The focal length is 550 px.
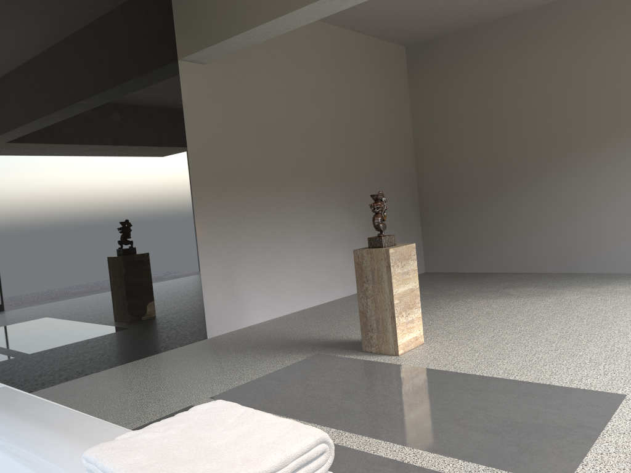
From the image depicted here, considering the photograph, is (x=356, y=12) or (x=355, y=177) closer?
(x=356, y=12)

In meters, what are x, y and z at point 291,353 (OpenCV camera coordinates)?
(-0.17, 0.86, 3.85)

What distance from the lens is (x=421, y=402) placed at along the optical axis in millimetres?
2686

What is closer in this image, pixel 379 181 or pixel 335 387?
pixel 335 387

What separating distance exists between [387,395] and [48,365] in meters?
2.25

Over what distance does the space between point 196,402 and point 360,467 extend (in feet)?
4.05

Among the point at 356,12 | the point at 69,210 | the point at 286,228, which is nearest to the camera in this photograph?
the point at 69,210

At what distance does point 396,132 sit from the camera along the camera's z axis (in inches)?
274

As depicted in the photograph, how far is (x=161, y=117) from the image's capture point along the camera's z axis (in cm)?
433

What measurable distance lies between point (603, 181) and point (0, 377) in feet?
18.9

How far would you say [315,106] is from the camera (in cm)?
577

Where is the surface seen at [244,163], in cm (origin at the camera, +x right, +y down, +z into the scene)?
(-64, -61, 497)

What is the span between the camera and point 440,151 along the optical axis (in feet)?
23.0

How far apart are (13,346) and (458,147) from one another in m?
5.34

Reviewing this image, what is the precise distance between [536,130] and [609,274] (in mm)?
1769

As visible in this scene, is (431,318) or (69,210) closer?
(69,210)

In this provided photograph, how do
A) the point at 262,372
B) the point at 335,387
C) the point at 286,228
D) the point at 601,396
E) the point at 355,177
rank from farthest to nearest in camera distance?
the point at 355,177
the point at 286,228
the point at 262,372
the point at 335,387
the point at 601,396

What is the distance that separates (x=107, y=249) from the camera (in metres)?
3.93

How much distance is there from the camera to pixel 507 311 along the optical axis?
449 cm

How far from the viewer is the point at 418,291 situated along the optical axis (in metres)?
3.73

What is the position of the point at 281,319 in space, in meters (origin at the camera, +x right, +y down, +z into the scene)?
(-0.32, 0.82, 5.06)

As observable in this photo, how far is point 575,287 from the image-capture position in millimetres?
5233

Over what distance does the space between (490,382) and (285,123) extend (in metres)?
3.37
